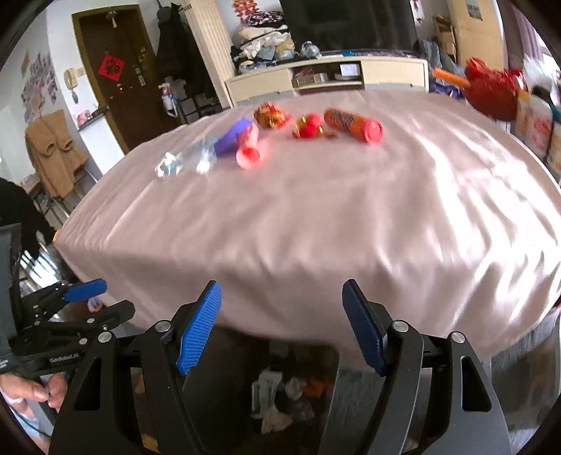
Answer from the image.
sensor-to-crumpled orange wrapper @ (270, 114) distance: 31 centimeters
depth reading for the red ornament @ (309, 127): 25 centimeters
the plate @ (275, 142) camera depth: Not in this picture
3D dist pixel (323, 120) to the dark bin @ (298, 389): 49 centimeters
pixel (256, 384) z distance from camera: 35 centimeters
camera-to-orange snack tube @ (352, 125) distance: 23 centimeters
